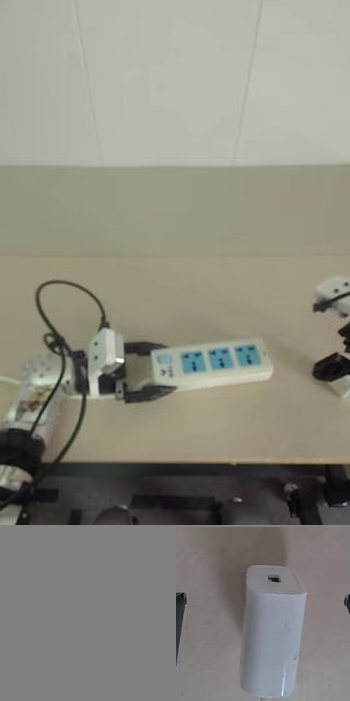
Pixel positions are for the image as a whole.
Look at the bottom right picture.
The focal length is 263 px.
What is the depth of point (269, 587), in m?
0.108
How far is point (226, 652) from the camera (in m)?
0.153
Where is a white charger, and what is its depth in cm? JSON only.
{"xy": [274, 629], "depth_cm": 10.8}
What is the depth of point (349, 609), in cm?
10.5
